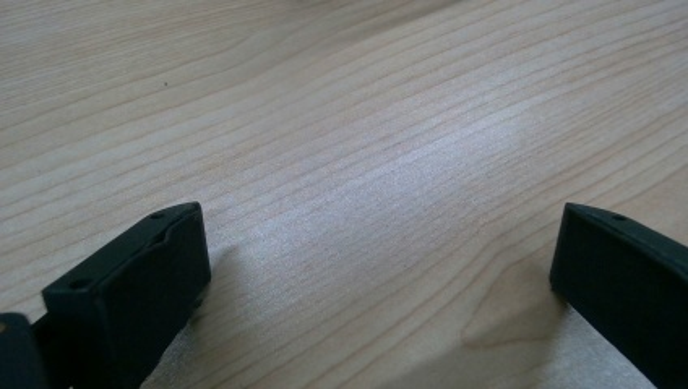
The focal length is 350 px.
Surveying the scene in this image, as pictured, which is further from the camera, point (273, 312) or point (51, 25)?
point (51, 25)

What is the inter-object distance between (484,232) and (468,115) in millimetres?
43

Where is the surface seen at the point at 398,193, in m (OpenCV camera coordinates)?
(0.017, 0.000, 0.108)

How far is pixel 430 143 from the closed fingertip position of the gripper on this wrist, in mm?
31

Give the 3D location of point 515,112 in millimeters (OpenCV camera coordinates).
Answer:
(59, -29, 122)

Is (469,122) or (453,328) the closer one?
(453,328)

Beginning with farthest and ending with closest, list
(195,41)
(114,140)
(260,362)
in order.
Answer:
(195,41), (114,140), (260,362)

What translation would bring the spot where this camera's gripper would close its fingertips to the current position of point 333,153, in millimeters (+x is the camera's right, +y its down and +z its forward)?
(-13, -21, 1)

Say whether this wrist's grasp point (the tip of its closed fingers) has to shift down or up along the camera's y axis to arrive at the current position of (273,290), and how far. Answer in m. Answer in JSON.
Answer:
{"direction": "down", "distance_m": 0.018}

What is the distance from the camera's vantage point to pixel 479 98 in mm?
125

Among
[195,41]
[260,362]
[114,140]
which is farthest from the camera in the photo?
[195,41]

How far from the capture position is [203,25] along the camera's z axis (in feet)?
0.464

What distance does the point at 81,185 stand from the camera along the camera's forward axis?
0.109 m

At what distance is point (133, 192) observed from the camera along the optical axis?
108mm

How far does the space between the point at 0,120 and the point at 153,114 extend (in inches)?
2.03

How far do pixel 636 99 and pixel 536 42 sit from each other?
0.041 m

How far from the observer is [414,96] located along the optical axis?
0.410 ft

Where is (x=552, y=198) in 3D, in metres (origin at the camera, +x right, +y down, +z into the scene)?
(0.064, 0.001, 0.107)

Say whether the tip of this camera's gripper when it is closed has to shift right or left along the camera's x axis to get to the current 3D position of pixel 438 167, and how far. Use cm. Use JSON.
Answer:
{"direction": "right", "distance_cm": 2.1}

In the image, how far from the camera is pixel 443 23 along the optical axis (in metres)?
0.142

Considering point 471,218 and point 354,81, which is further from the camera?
point 354,81

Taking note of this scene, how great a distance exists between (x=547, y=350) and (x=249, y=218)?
0.087m

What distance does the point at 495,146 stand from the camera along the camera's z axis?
11.6 centimetres

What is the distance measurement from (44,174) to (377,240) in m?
0.107

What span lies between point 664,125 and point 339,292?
12.4cm

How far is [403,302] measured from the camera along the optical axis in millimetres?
93

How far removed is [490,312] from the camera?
0.303 feet
